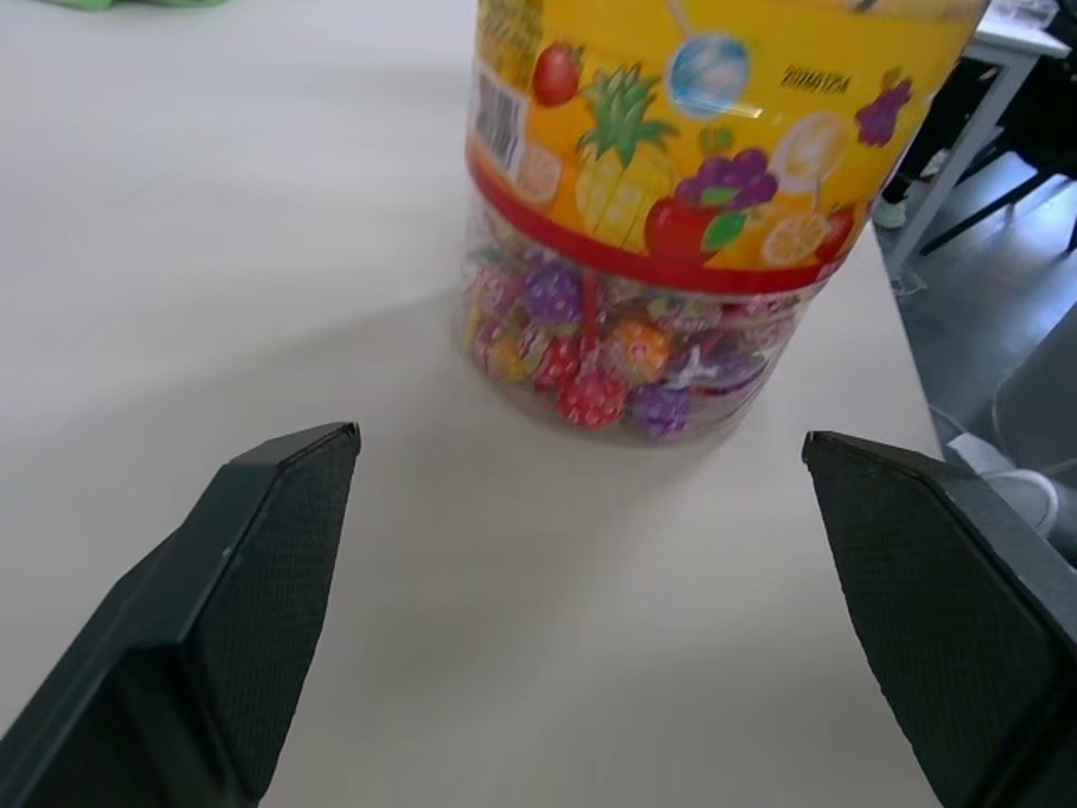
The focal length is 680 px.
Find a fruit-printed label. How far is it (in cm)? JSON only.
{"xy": [690, 143], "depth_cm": 14.9}
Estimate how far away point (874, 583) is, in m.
0.084
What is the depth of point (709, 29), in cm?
13.2
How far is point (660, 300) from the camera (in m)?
0.185
